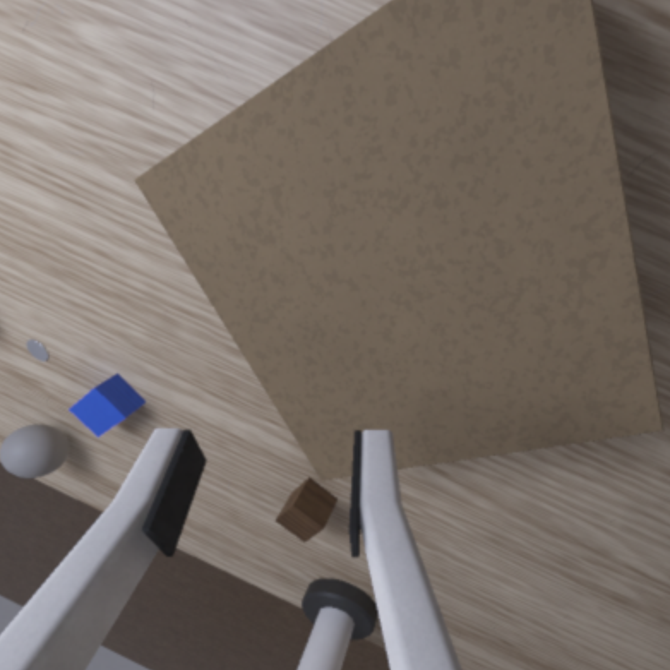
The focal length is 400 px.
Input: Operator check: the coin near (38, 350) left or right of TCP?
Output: left
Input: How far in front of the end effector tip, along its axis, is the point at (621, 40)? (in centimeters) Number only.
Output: 15.6
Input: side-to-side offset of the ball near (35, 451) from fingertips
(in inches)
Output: left 12.6
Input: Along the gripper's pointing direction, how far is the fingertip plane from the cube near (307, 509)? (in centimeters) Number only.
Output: 9.5
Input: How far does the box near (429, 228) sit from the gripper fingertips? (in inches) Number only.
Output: 4.1
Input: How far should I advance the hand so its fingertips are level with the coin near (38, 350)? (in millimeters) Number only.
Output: 217
